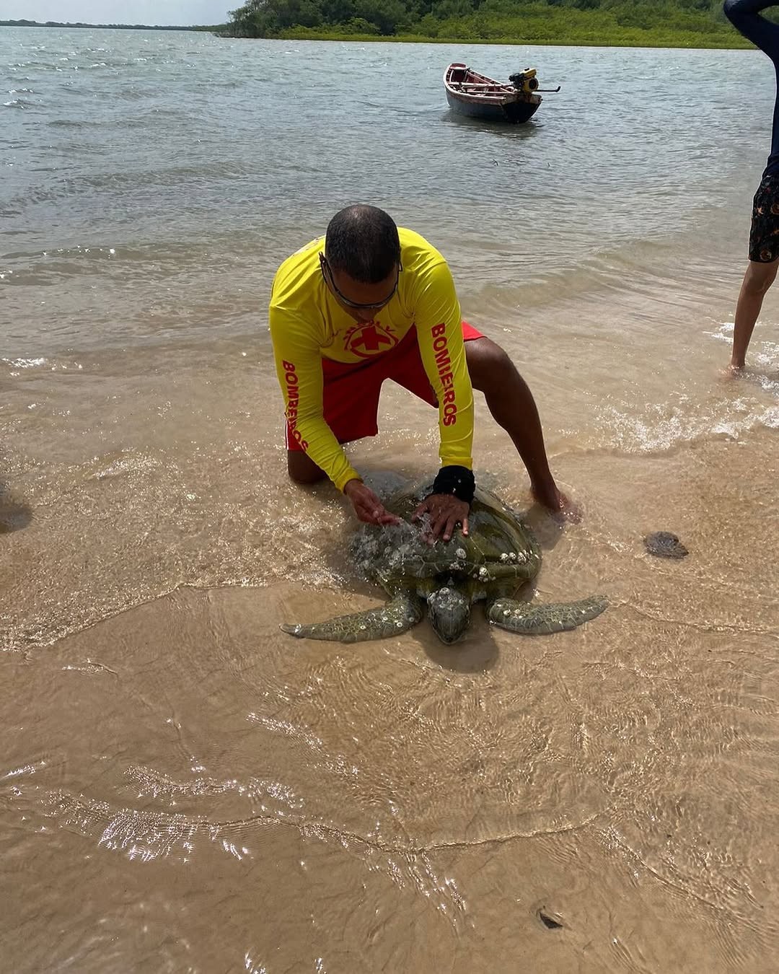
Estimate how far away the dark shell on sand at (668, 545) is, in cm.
304.7
